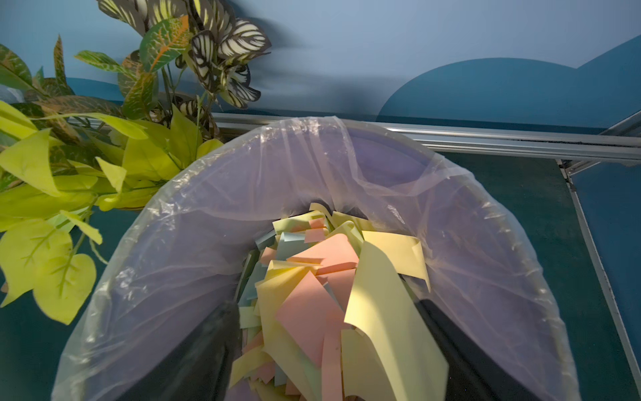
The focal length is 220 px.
Query: From the tips of the fingers, how far forward along the approach axis is the bin near (486, 243)?
1. 2.7 centimeters
2. 5.4 centimeters
3. 10.8 centimeters
Result: 2
Query: Is the bin near (486, 243) rightward of where the gripper currently is?
1. Yes
2. No
Result: 1
